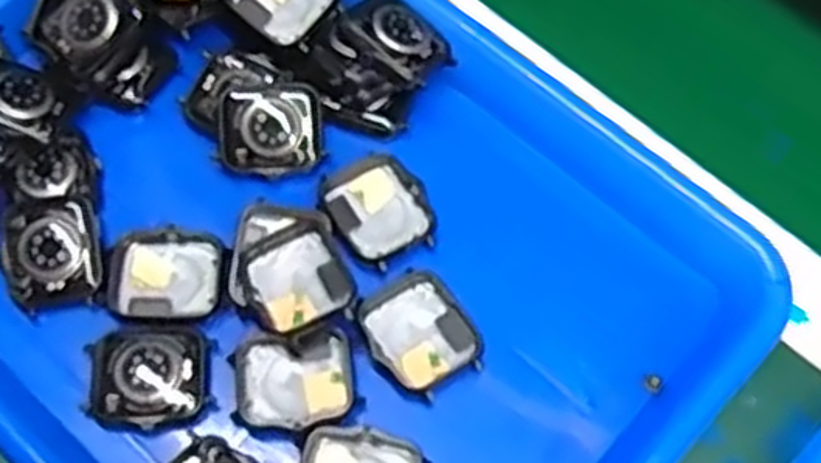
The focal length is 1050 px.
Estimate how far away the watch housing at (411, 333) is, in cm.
40.5
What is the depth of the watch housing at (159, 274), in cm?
41.1
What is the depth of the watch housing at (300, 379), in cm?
38.9
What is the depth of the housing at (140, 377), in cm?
39.3
